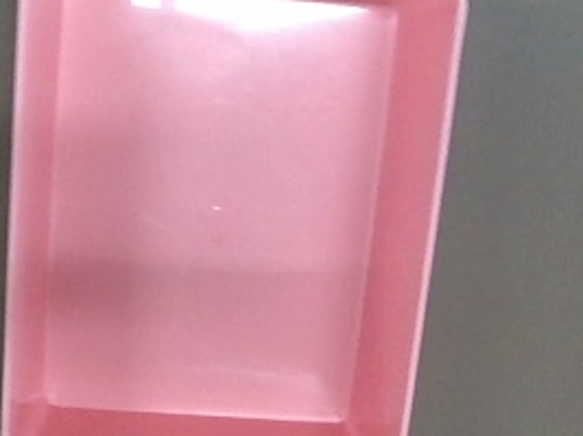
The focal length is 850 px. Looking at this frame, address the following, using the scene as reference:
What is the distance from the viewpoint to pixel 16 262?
473 mm

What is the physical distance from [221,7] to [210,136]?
0.279 feet

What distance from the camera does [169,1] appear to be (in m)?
0.540

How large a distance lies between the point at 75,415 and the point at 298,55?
0.959 ft

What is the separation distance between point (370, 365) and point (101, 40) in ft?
0.928

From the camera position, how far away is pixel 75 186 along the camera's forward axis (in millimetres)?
559

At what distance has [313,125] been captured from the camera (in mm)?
571

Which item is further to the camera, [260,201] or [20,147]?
[260,201]

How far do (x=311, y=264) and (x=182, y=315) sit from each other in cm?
9.6

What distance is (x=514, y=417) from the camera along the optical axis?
2.103 ft

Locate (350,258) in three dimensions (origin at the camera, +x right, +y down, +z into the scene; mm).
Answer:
(39, 28, 596)

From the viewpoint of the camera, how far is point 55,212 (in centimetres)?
56.1

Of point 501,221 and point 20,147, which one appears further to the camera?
point 501,221

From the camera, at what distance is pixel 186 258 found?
581 millimetres

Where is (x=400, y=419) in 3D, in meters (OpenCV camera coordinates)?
(0.064, 0.122, 0.527)

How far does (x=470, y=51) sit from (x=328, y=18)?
9.8 cm

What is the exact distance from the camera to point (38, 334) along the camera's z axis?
0.557 metres

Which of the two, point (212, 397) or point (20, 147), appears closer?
point (20, 147)

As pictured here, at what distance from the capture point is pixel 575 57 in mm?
586

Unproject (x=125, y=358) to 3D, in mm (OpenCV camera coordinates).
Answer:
(-118, 99, 591)

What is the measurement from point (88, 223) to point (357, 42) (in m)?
0.217
